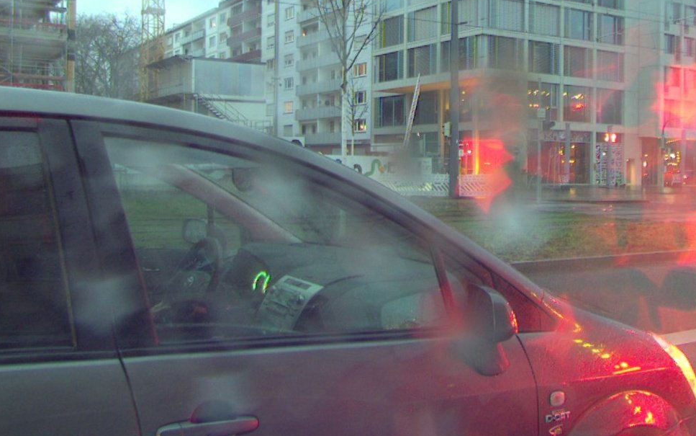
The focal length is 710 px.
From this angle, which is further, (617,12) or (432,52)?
(617,12)

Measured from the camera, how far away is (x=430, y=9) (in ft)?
196

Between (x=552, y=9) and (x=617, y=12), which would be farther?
(x=617, y=12)

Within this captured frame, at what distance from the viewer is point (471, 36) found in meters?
55.7

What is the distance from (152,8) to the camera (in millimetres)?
64011

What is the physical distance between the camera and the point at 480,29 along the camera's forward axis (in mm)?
55448

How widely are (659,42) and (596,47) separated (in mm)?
6105

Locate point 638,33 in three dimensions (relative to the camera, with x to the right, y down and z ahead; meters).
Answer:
(26.10, -16.11, 65.35)

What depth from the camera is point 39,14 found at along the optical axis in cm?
4856

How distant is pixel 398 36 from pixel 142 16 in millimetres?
23828

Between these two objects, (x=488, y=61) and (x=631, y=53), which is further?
(x=631, y=53)

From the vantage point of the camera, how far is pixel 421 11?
198 ft

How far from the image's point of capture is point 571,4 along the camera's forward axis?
61290mm

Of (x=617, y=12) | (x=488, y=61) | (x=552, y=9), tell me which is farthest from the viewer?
(x=617, y=12)

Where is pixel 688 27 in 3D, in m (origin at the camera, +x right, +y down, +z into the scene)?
(31.34, -17.06, 67.16)

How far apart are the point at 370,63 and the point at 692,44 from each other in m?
30.3

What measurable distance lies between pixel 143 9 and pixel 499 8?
1247 inches

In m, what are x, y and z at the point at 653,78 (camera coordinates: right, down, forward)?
(27.06, -12.05, 64.79)

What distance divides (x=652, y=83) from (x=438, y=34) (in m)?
20.7

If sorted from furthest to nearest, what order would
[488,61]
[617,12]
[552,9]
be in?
[617,12]
[552,9]
[488,61]

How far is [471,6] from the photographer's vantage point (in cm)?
5574

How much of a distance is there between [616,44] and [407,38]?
18907mm

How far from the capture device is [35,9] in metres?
48.4
